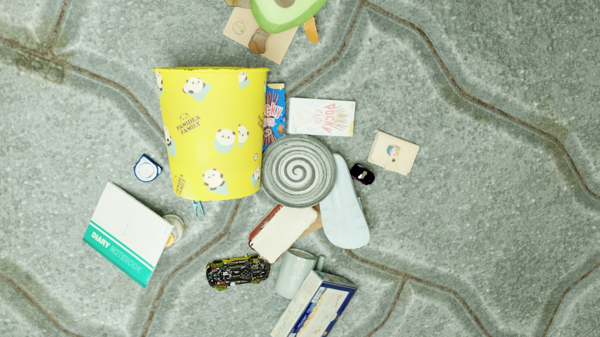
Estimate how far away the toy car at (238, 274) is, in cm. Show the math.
Edges: (206, 276), (270, 267)
True size ~ 15.6 cm
Apparent size = sqrt((270 - 206)**2 + (276 - 267)**2) = 65 px
Focal length ~ 430 px
Distance from the camera = focal length * true size / apparent size = 430 * 15.6 / 65 = 103.2 cm
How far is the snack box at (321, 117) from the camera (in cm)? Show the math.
Edges: (288, 115), (354, 119)
True size ~ 15.7 cm
Apparent size = sqrt((354 - 288)**2 + (119 - 115)**2) = 66 px
Distance from the camera = focal length * true size / apparent size = 430 * 15.7 / 66 = 102.3 cm
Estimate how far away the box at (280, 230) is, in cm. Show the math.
Edges: (255, 251), (313, 207)
True size ~ 17.2 cm
Apparent size = sqrt((313 - 255)**2 + (251 - 207)**2) = 73 px
Distance from the camera = focal length * true size / apparent size = 430 * 17.2 / 73 = 101.3 cm
